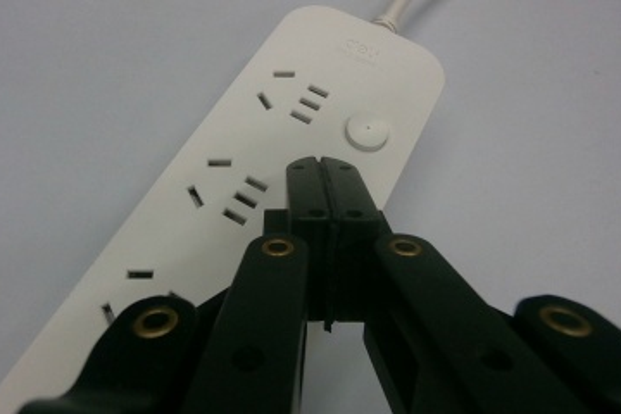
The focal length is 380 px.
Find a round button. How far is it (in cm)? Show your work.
Location: (366, 128)
Edges: (345, 131), (388, 131)
Apparent span = 388 − 345 = 43 px
True span ≈ 1.4 cm
Depth = focal length × true span ÷ apparent span = 380 × 1.4 ÷ 43 = 12.4 cm
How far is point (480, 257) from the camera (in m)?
0.146
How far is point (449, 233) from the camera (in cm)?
15.0
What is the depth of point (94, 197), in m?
0.150
